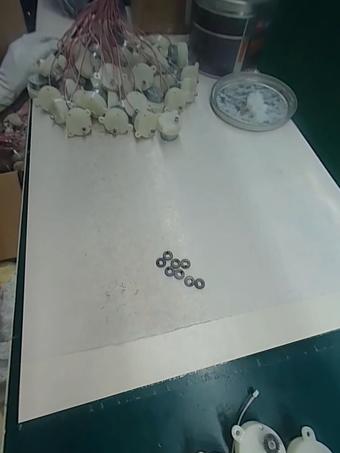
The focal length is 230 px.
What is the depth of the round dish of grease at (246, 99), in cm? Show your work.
Edges: (209, 101), (297, 101)
Real span ≈ 14.0 cm
Span in pixels = 297 - 209 = 88 px
Depth = focal length * real span / span in pixels = 230 * 14.0 / 88 = 36.6 cm
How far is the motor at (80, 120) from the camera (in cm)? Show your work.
Edges: (78, 107), (78, 136)
Real span ≈ 3.9 cm
Span in pixels = 136 - 107 = 29 px
Depth = focal length * real span / span in pixels = 230 * 3.9 / 29 = 30.9 cm
